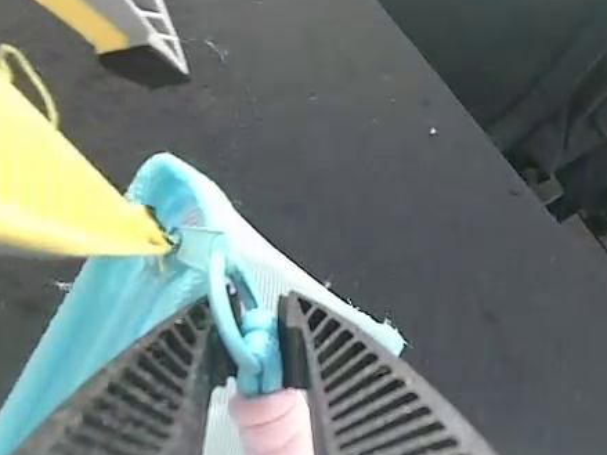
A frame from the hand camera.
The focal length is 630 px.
Q: camera to the point at (329, 437) distance pls
(in cm)
A: About 9.3 cm.
Q: Between the point at (519, 31) and the point at (329, 437), how far is it? (in cm)
A: About 74.3 cm.
Q: Taking depth into account, what's the distance between the point at (574, 184) and the point at (456, 6)? (in cm)
A: About 51.0 cm.
Q: The point at (574, 184) and the point at (519, 31): which is further from the camera?
A: The point at (574, 184).
Q: What's the distance to the point at (116, 364) from the camera position? (in cm)
A: About 10.5 cm.
